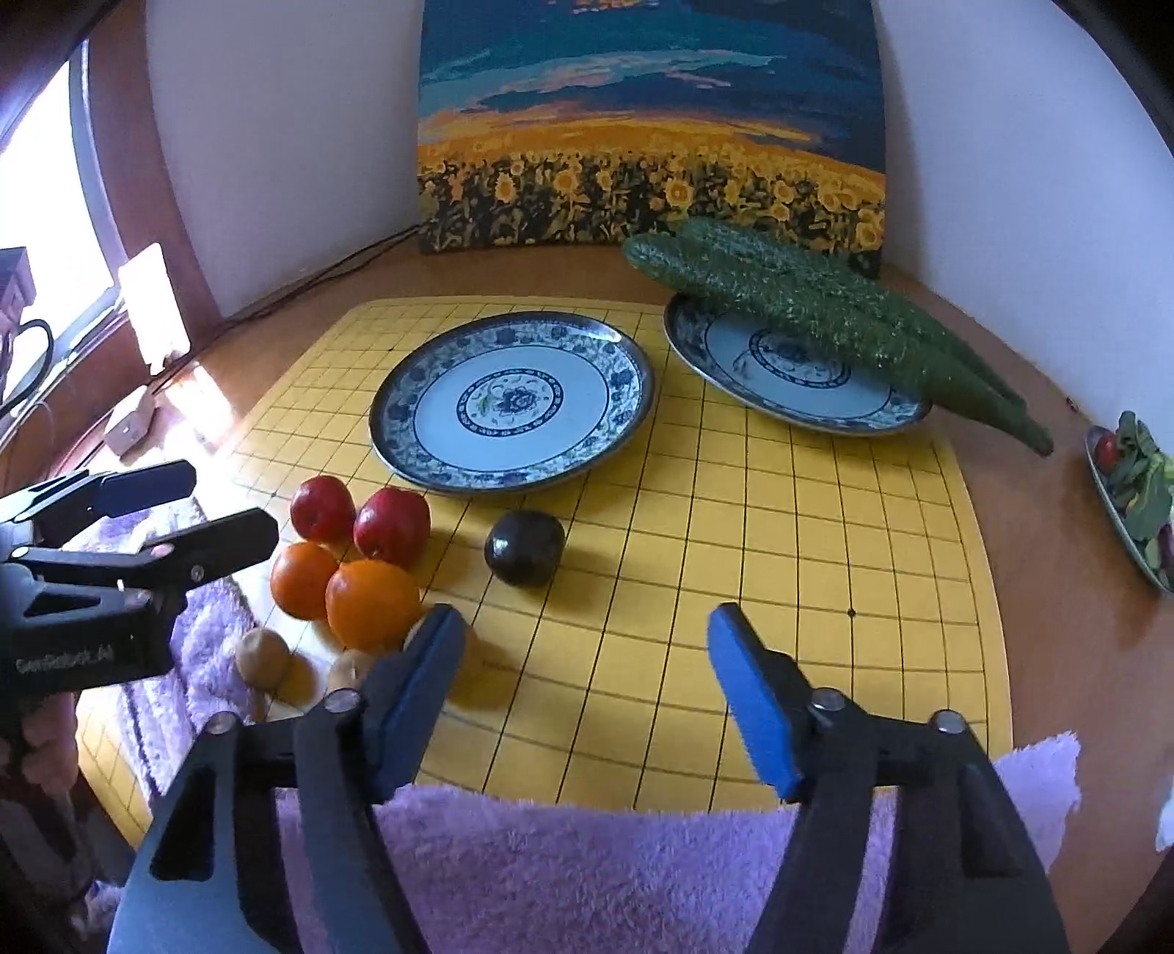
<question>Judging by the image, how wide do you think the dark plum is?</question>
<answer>roughly 27 millimeters</answer>
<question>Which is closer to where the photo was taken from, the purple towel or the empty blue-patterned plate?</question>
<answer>the purple towel</answer>
